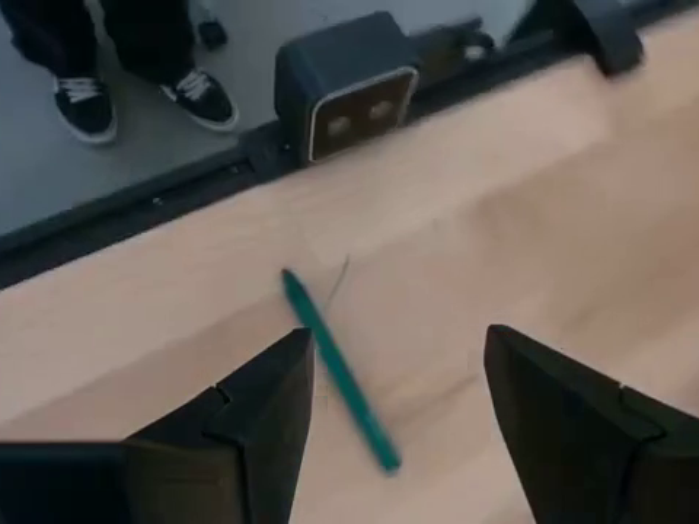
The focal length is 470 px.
measured depth of point (x=367, y=141) ... 0.206 metres
the green crayon at (x=340, y=373)–point (x=475, y=35) distance ... 0.150 metres
deeper of point (x=469, y=82) and the green crayon at (x=340, y=373) ... point (x=469, y=82)
point (x=190, y=313) range from camera ... 0.177 metres
more distant: point (x=172, y=77) or point (x=310, y=213) ... point (x=172, y=77)
point (x=117, y=178) farther than point (x=475, y=35) by ... 0.811 metres
Euclidean point (x=310, y=213)–point (x=190, y=313) ... 0.062 metres
